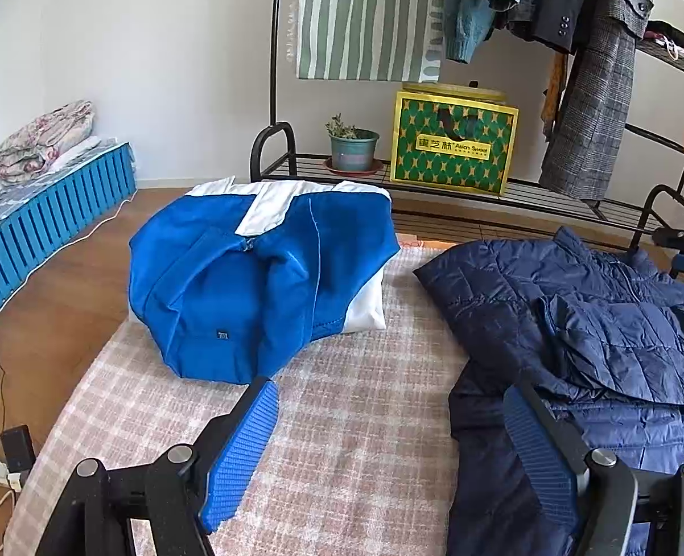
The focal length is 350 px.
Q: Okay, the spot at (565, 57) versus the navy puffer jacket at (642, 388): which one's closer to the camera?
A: navy puffer jacket at (642, 388)
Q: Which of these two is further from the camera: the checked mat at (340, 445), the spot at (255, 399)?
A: checked mat at (340, 445)
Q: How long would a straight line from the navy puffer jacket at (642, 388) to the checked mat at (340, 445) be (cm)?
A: 32.5
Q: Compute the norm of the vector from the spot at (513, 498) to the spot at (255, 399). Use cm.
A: 23.4
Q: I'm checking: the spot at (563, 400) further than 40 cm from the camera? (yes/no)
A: no
